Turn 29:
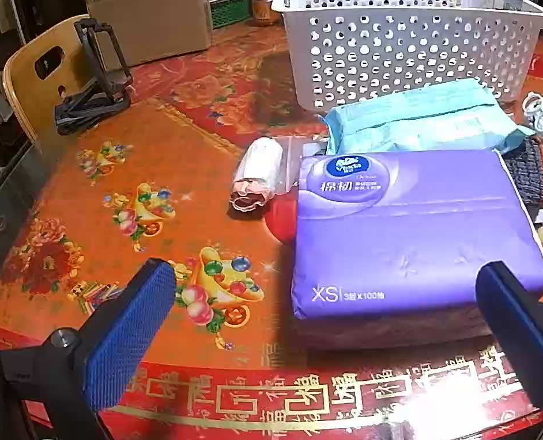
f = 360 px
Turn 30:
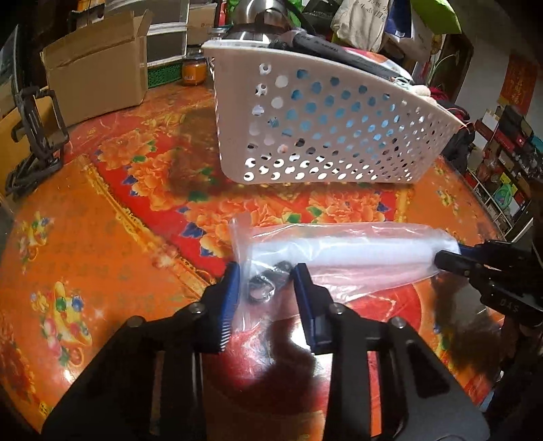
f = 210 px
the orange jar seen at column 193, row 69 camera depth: 371 millimeters
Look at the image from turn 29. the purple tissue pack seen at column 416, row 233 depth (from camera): 152 millimeters
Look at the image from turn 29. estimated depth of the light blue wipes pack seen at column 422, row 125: 226 millimeters
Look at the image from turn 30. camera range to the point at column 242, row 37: 298 millimeters
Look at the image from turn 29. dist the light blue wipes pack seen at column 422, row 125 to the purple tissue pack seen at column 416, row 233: 111 millimeters
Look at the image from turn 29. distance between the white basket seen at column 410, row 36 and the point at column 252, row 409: 322 millimeters
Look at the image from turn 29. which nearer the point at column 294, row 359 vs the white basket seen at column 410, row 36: the point at column 294, row 359
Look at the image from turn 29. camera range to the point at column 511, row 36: 262 millimeters
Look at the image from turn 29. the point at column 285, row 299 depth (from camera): 229 millimeters
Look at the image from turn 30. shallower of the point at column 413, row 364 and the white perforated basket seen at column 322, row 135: the point at column 413, row 364
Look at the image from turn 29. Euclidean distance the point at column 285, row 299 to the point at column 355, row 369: 66 millimeters
